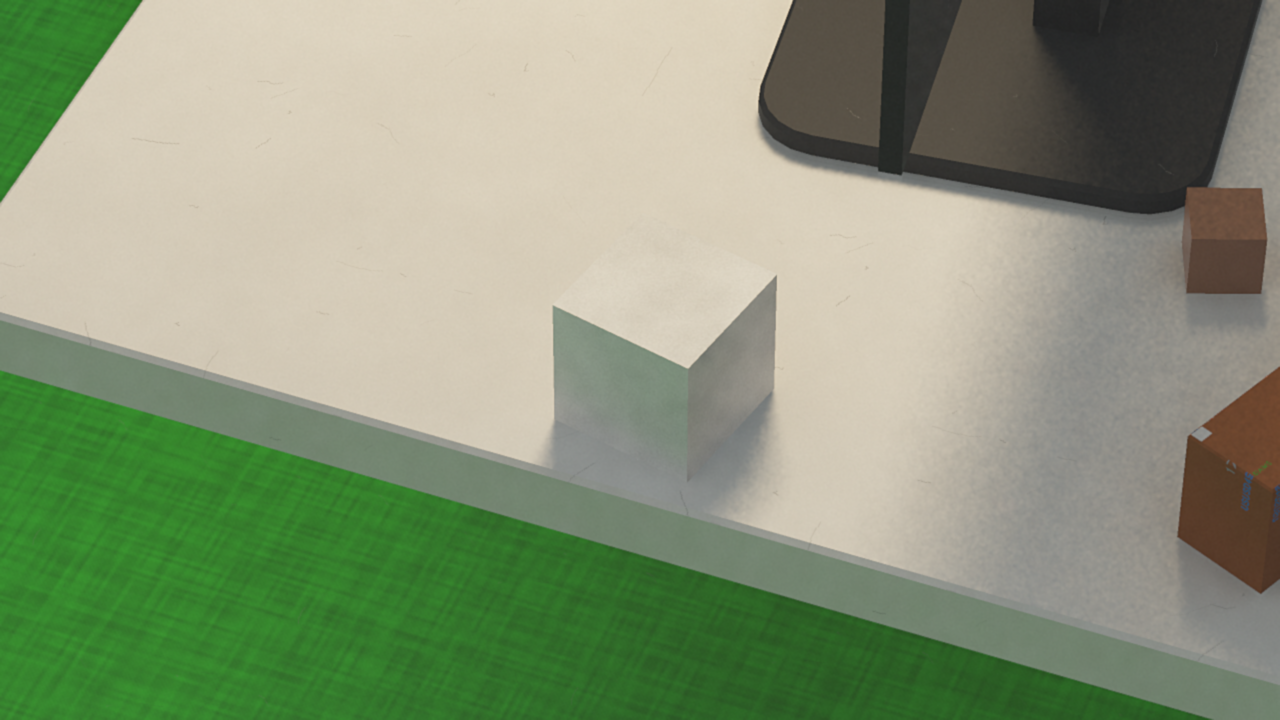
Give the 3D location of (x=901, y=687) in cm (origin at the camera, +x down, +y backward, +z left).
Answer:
(18.2, -298.5, -14.5)

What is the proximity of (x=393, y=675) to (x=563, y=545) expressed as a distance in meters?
0.14

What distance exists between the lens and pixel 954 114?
197.1cm

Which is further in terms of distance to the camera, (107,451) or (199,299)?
(107,451)

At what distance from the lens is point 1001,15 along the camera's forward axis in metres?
2.01

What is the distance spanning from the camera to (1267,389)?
1.81m

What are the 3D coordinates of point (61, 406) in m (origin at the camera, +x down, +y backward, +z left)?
(0.027, -3.142, 0.339)

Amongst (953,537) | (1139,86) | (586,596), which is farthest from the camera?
(586,596)

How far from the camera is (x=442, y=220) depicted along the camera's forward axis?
1.95 m

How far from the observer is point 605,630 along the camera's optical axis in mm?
3016

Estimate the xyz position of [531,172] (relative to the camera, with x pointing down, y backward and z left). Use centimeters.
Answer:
(-6.9, -196.3, 4.0)

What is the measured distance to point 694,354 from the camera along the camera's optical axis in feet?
5.96

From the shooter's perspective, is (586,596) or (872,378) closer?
(872,378)

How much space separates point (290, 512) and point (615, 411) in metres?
1.25

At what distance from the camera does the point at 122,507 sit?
3.08 metres

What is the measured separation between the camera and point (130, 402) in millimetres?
1915

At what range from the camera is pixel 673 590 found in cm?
303.7

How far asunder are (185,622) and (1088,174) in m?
1.17

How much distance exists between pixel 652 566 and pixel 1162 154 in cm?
112.7

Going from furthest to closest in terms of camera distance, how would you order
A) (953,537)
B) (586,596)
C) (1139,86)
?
(586,596)
(1139,86)
(953,537)

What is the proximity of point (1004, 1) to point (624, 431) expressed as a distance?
26.8 centimetres

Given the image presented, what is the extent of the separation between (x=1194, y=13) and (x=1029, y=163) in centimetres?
10.6
